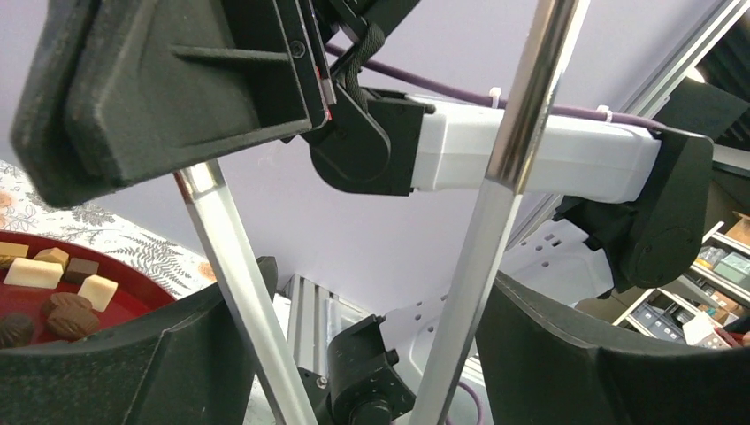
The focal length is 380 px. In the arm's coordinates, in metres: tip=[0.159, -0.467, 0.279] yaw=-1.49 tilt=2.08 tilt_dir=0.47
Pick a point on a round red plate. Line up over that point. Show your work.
Round red plate: at (141, 296)
Going straight down, the gripper lands: below the image
Gap right in the image ≈ -0.133 m
Gap up in the image ≈ 0.232 m
Image right, in the arm's axes = (cos(yaw), sin(yaw)) = (cos(-1.49), sin(-1.49)) = (0.081, -0.997)
Image up, in the arm's axes = (-sin(yaw), cos(yaw)) = (0.997, 0.081)
Move = gap right × image right + gap up × image up = -0.133 × (0.081, -0.997) + 0.232 × (0.997, 0.081) = (0.221, 0.151) m
New position = tip + move = (0.159, -0.467) + (0.221, 0.151) = (0.380, -0.316) m
Length of the move = √(0.221² + 0.151²) = 0.268 m
Already lined up (within 0.02 m)? 0.268 ≥ 0.02, so no
